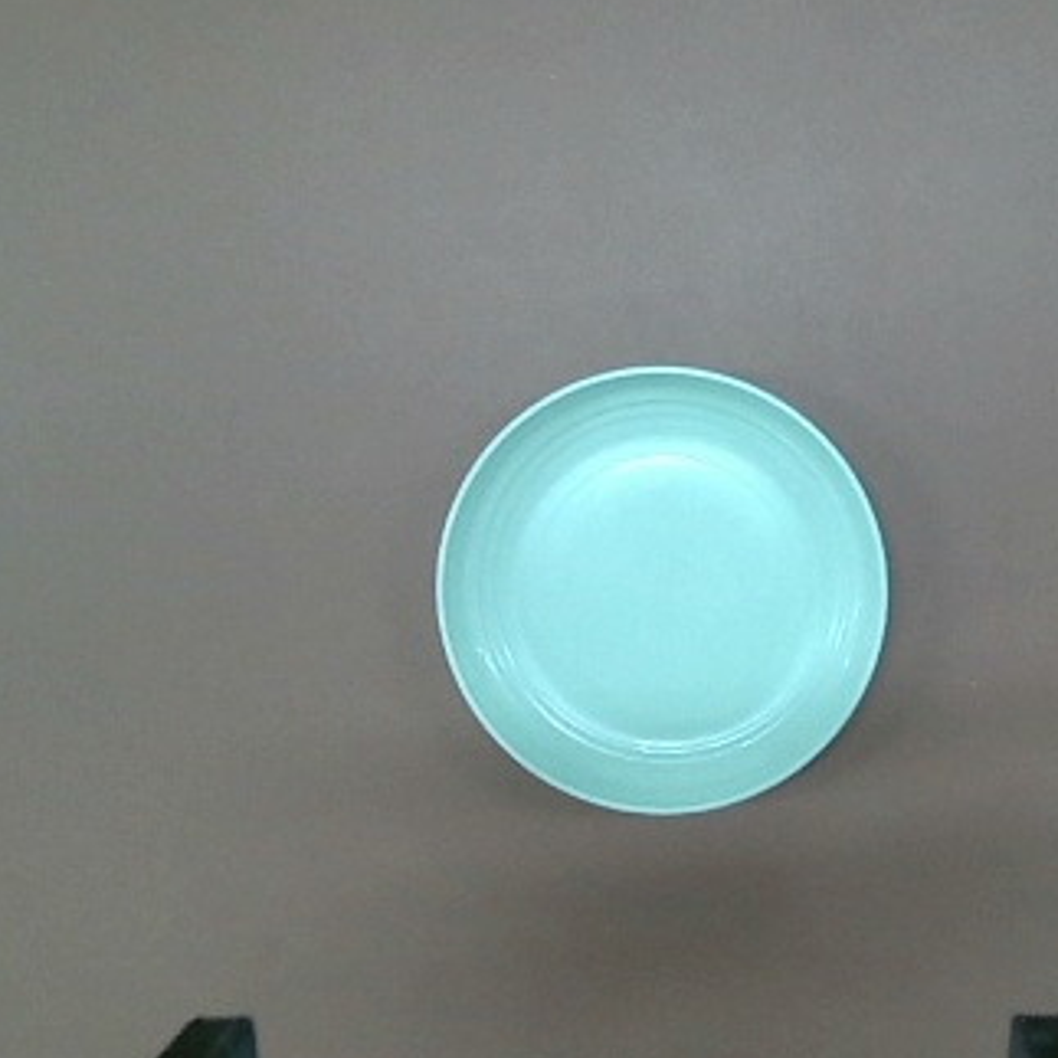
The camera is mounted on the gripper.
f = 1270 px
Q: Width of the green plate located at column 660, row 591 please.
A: About 198 millimeters.
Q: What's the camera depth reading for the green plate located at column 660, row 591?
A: About 576 millimeters.
